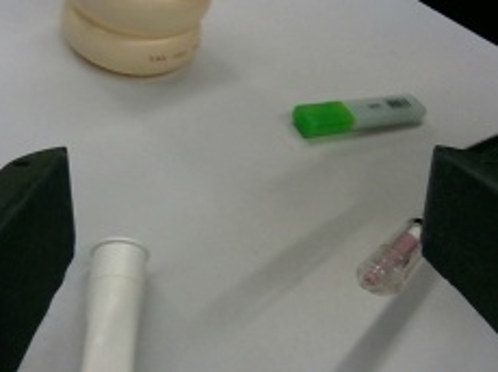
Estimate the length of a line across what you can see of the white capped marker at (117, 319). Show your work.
True size: about 2.1 cm
Endpoints: (86, 316), (140, 322)
Size in the image = sqrt((140 - 86)^2 + (322 - 316)^2) = 54 px
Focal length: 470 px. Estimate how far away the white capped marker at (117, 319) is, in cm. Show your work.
Depth = focal length * true size / size in the image = 470 * 2.1 / 54 = 18.3 cm
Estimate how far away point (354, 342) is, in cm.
22.6
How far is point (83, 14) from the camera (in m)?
0.310
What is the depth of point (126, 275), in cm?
19.7
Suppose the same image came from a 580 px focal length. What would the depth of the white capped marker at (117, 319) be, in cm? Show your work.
Depth = focal length * true size / size in the image = 580 * 2.1 / 54 = 22.6 cm
